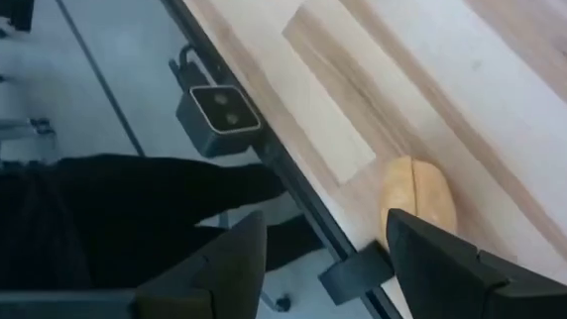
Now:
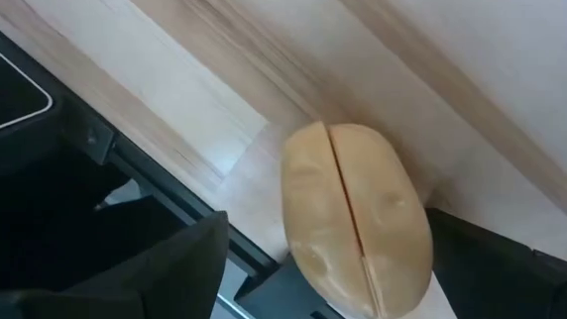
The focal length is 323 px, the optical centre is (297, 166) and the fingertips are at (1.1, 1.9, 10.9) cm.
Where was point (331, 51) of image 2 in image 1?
[421, 126]
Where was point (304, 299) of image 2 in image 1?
[365, 280]
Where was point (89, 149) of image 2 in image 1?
[263, 156]
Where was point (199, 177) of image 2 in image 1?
[324, 183]
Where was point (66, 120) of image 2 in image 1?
[259, 137]
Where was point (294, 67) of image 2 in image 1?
[399, 131]
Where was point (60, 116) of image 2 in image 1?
[259, 134]
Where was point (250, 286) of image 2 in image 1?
[330, 269]
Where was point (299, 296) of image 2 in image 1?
[362, 277]
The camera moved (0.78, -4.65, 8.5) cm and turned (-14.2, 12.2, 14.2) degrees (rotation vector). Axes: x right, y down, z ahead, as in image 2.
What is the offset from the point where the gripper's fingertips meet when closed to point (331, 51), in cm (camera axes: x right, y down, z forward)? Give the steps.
Same point in image 1: (421, 126)
Lens distortion: small
Without the rotation = (421, 126) rotated by (14.2, -12.2, -14.2) degrees = (330, 23)
Parallax in y = 23 - 51 = -28 px
Pixels from centre = 23 - 166 = -143 px
Depth = (focal length * move down - pixels from centre * move ahead) / parallax = (323 * (-4.65) - (-143) * 8.5) / (-28) = (-1501.95 - (-1215.5)) / (-28) = -286.45 / (-28) = 10.2 cm
Right of the camera = (x - centre x) * depth / focal length = (331 - 297) * 10.2 / 323 = 1.1 cm
Down from the camera = (y - centre y) * depth / focal length = (51 - 166) * 10.2 / 323 = -3.6 cm
From the fingertips = (right, down, depth) - fingertips = (1.1, -3.6, 10.2) - (1.1, 1.9, 10.9) = (0.0, -5.5, -0.7) cm
If I closed now, would that point be between the fingertips? no
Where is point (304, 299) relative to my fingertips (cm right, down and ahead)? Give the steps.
Same point in image 1: (365, 280)
Lens distortion: small
Without the rotation = (365, 280) rotated by (14.2, -12.2, -14.2) degrees = (308, 184)
Parallax in y = 184 - 299 = -115 px
Pixels from centre = 184 - 166 = 18 px
Depth = (focal length * move down - pixels from centre * move ahead) / parallax = (323 * (-4.65) - 18 * 8.5) / (-115) = (-1501.95 - 153) / (-115) = -1654.95 / (-115) = 14.4 cm
Right of the camera = (x - centre x) * depth / focal length = (304 - 297) * 14.4 / 323 = 0.3 cm
Down from the camera = (y - centre y) * depth / focal length = (299 - 166) * 14.4 / 323 = 5.9 cm
From the fingertips = (right, down, depth) - fingertips = (0.3, 5.9, 14.4) - (1.1, 1.9, 10.9) = (-0.8, 4.0, 3.5) cm
If I closed now, would that point be between the fingertips? no
